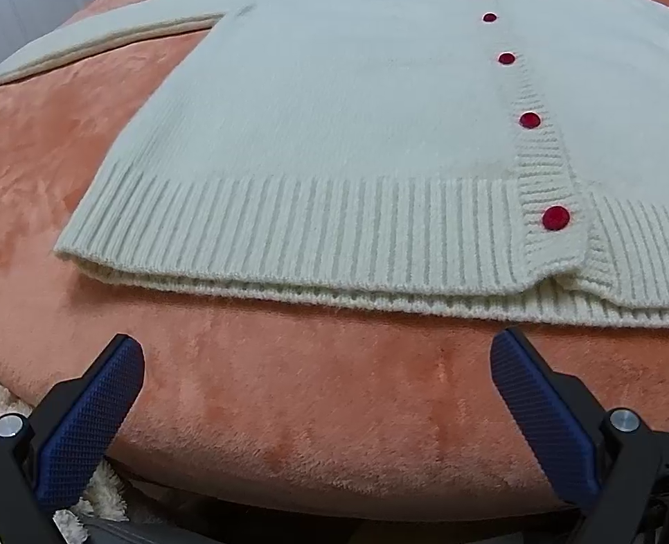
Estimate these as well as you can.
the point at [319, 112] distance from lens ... 9.4 in
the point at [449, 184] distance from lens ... 7.6 in
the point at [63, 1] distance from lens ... 40.0 in
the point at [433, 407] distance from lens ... 6.1 in
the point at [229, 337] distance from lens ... 6.8 in
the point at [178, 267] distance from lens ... 6.9 in
